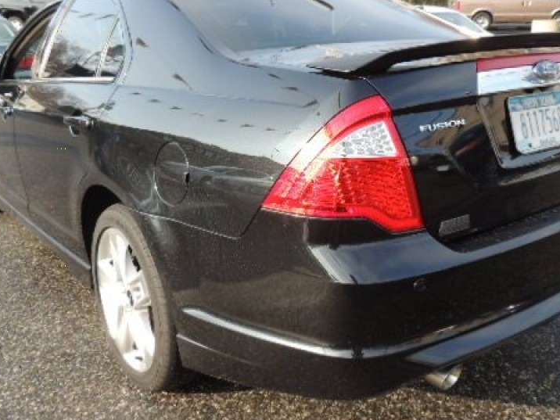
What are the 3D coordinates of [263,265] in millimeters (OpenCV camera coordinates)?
(-45, 158, 1782)

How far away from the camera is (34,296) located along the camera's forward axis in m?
3.32

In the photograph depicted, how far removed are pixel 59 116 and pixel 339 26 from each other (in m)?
1.31

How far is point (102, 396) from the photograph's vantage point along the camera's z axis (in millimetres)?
2439

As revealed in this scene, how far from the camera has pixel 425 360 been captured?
5.80 feet

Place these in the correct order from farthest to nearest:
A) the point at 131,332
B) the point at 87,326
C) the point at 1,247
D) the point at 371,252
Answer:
the point at 1,247 > the point at 87,326 > the point at 131,332 > the point at 371,252

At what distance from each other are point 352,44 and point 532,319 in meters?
1.16

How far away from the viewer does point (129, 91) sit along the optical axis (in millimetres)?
2354

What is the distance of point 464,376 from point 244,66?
1.47 m

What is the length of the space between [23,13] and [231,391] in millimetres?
25793

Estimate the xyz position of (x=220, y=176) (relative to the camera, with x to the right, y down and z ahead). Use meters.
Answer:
(-0.18, -0.10, 1.86)

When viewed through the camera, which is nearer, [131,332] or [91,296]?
[131,332]

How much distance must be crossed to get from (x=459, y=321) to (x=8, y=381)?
1821 millimetres

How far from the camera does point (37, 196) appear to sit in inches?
128

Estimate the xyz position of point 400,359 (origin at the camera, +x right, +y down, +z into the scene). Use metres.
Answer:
(0.34, 0.42, 1.74)

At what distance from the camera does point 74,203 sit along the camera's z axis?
2.75 m

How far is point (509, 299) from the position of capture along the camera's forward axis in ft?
6.35

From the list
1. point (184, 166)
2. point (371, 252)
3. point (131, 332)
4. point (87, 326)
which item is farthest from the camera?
point (87, 326)

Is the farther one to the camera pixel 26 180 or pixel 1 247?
pixel 1 247

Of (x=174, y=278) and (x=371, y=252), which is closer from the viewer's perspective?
(x=371, y=252)

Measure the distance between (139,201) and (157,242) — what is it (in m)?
0.18

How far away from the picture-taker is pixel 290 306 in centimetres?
176

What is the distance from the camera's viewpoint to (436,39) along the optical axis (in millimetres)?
2538
